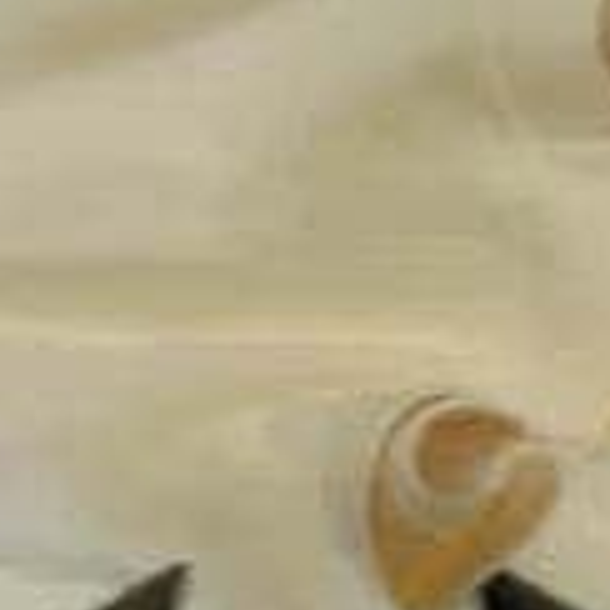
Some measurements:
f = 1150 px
Prompt: What depth does the camera see pixel <22, 427> at?
A. 28.4 cm B. 48.5 cm C. 16.6 cm D. 83.1 cm
Response: A. 28.4 cm

Prompt: Now determine: pixel <12, 122> or pixel <577, 92>, which is farther from the camera?
A. pixel <577, 92> B. pixel <12, 122>
Response: B. pixel <12, 122>

Prompt: Would pixel <467, 322> be more than 47 cm from the camera in this shot?
A. No B. Yes
Response: A. No

Prompt: What's the z-distance of pixel <302, 302> from the camera?
A. 15.8 cm B. 7.0 cm C. 23.7 cm D. 10.5 cm
Response: C. 23.7 cm

Prompt: What depth would a depth sensor at the camera report for pixel <472, 427>?
A. 11.7 cm B. 22.7 cm C. 6.1 cm
Response: B. 22.7 cm

Prompt: What depth would a depth sensor at the camera report for pixel <212, 117>?
A. 41.4 cm B. 23.0 cm
Response: B. 23.0 cm

